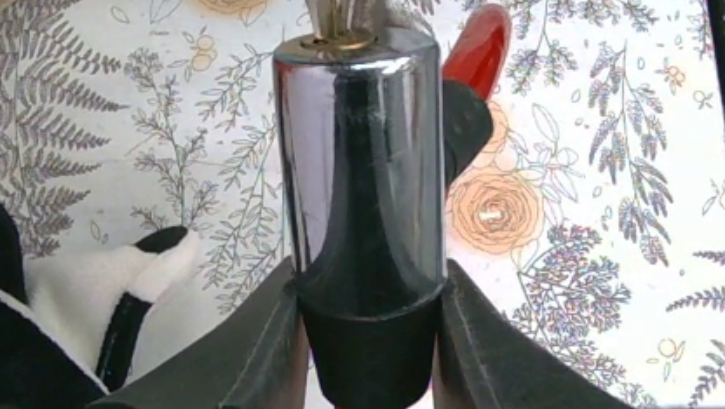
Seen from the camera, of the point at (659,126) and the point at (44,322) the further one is the point at (659,126).
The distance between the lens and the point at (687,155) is 0.333 meters.
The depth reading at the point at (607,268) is 0.318 meters.
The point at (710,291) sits 0.314 meters from the camera.
